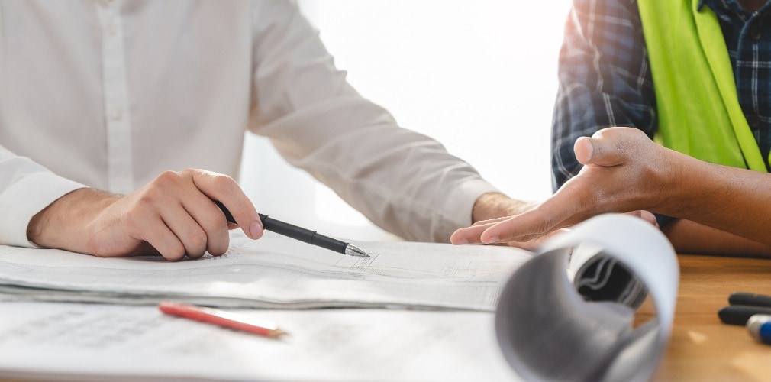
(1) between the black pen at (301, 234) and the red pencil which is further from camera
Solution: the black pen
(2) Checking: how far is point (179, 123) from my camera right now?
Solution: approximately 127.1 cm
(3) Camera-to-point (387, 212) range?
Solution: approximately 120.1 cm
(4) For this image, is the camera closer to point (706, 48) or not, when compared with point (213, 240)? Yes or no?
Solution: no
